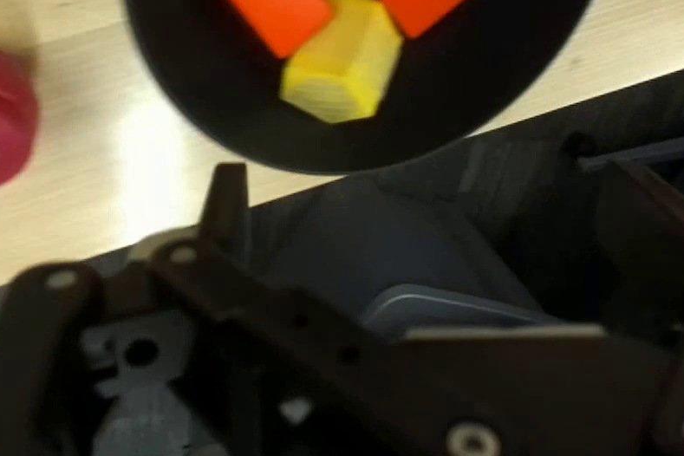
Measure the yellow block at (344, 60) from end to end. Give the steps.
Real size ≈ 5.4 cm
Opposite edges: (316, 117), (375, 0)
Apparent size = √((375 - 316)² + (117 - 0)²) = 131 px
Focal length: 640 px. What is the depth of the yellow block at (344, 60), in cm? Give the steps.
Distance from the camera = focal length × real size / apparent size = 640 × 5.4 / 131 = 26.4 cm
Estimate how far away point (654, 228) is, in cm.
13.1
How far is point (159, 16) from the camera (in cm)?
22.1
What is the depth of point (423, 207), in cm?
166.1
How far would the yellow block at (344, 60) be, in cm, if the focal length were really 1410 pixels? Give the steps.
Distance from the camera = focal length × real size / apparent size = 1410 × 5.4 / 131 = 58.1 cm
